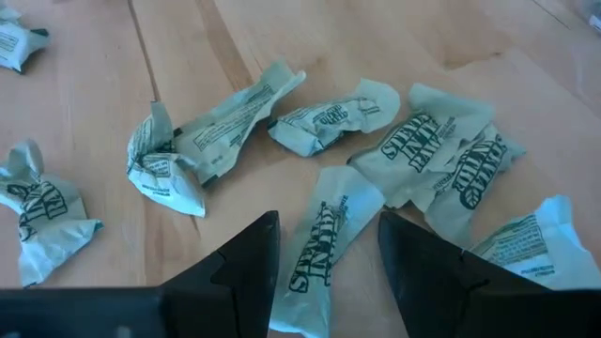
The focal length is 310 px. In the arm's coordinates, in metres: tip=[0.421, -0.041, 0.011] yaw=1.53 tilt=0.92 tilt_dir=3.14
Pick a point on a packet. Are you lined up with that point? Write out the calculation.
Packet: pixel (307, 130)
Spot straight below the gripper: (331, 225)
Gap right in the picture ≈ -0.008 m
Gap up in the picture ≈ 0.036 m
Picture right, in the arm's axes = (cos(yaw), sin(yaw)) = (cos(1.53), sin(1.53)) = (0.041, 0.999)
Picture up, in the arm's axes = (-sin(yaw), cos(yaw)) = (-0.999, 0.041)
Move = gap right * picture right + gap up * picture up = -0.008 * (0.041, 0.999) + 0.036 * (-0.999, 0.041) = (-0.036, -0.007) m
Target = tip + move = (0.421, -0.041) + (-0.036, -0.007) = (0.385, -0.048) m
Distance to move = sqrt((-0.036)^2 + (-0.007)^2) = 0.037 m
Lined up (within 0.02 m)? 0.037 >= 0.02, so no
